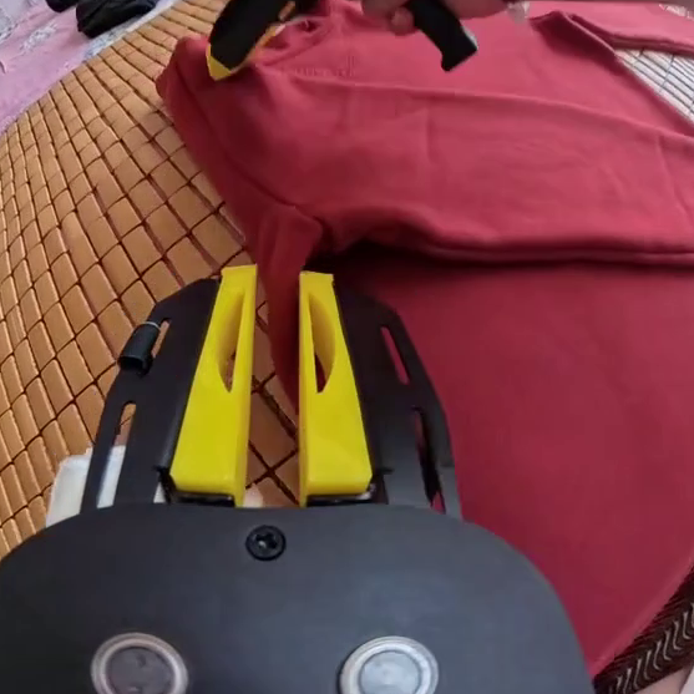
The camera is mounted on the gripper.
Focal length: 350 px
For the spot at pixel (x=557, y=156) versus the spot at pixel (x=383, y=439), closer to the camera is the spot at pixel (x=383, y=439).
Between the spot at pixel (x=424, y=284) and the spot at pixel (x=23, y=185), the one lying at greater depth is the spot at pixel (x=23, y=185).
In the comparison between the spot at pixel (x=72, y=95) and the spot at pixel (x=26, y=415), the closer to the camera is the spot at pixel (x=26, y=415).
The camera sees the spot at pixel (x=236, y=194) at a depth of 20.1 cm.
